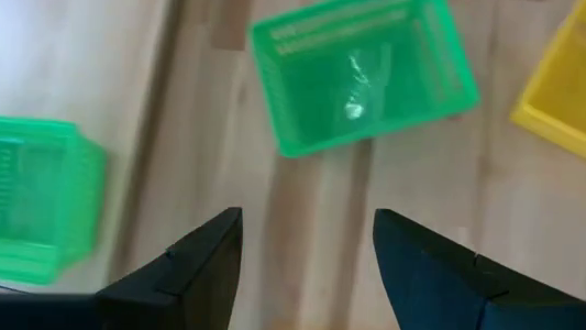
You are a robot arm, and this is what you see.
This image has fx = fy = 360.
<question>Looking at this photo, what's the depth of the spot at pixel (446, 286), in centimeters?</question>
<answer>7 cm.</answer>
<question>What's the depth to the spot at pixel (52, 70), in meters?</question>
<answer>0.31 m.</answer>
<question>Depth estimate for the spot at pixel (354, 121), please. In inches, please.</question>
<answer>13 in.</answer>
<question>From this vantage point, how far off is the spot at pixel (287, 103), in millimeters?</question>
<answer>323 mm.</answer>
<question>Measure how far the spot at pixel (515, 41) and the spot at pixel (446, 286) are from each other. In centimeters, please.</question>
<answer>32 cm.</answer>
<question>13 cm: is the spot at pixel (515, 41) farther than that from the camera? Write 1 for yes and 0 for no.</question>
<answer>1</answer>
